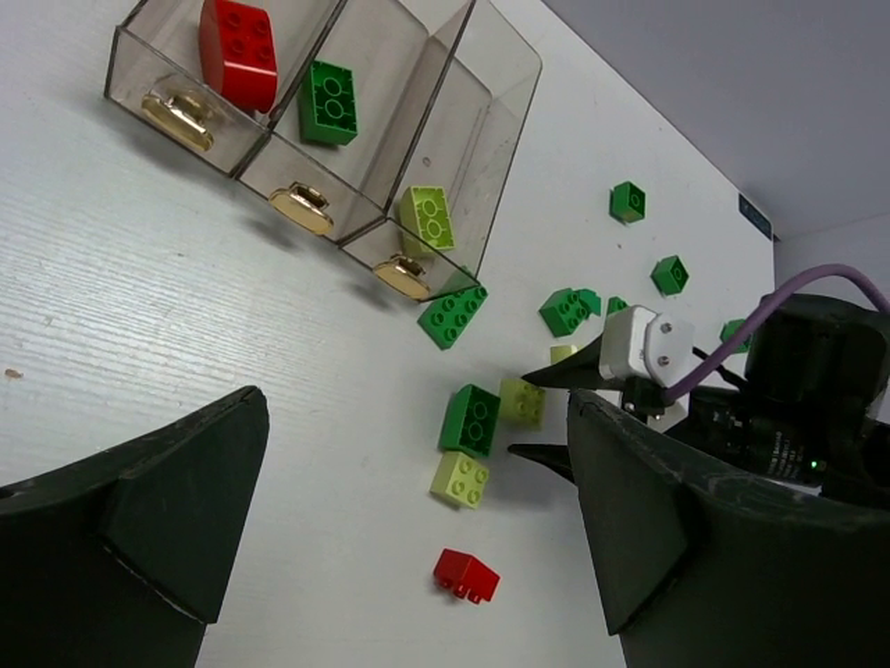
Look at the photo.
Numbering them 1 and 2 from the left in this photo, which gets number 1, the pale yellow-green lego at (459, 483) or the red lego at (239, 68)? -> The red lego
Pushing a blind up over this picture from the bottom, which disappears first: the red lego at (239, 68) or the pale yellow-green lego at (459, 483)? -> The pale yellow-green lego
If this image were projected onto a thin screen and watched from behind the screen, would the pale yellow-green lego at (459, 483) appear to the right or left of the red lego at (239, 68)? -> Left
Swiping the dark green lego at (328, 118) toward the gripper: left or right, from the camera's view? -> Right
